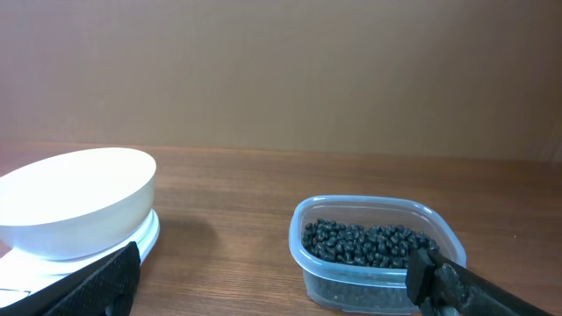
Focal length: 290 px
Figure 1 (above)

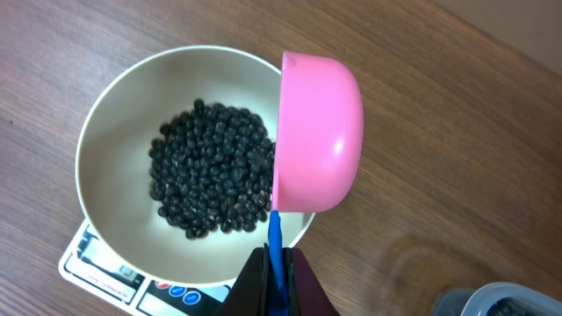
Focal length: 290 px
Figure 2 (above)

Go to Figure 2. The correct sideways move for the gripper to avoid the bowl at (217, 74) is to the right.
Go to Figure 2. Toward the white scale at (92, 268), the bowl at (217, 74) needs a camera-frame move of 4.5 inches left, 6.6 inches down and 0.5 inches forward.
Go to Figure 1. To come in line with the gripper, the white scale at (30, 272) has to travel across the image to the right.
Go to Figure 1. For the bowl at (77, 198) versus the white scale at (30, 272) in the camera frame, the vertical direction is up.
